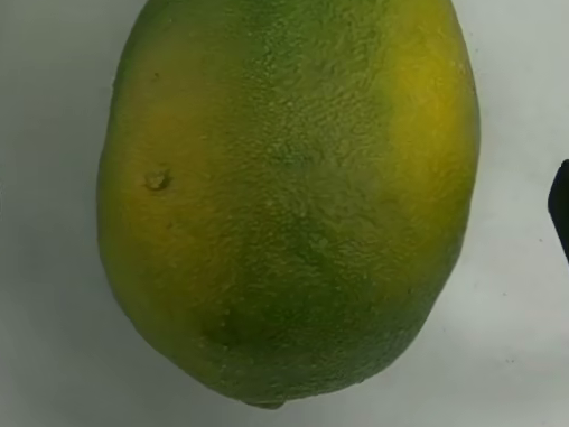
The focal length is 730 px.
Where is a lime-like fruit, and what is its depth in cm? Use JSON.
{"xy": [288, 145], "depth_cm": 9.5}
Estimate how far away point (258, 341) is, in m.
0.103
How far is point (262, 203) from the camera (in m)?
0.096
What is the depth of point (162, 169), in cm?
10.2
